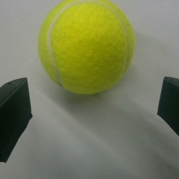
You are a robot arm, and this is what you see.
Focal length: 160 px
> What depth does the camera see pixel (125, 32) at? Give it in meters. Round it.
0.09 meters or so.
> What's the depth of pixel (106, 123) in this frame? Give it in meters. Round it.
Looks like 0.12 meters.
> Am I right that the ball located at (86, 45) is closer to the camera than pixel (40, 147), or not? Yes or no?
yes
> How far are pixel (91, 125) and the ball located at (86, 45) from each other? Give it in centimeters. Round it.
I'd say 6 centimeters.
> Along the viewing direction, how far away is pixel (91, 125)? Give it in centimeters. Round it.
Around 12 centimeters.
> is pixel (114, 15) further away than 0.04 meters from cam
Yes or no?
yes
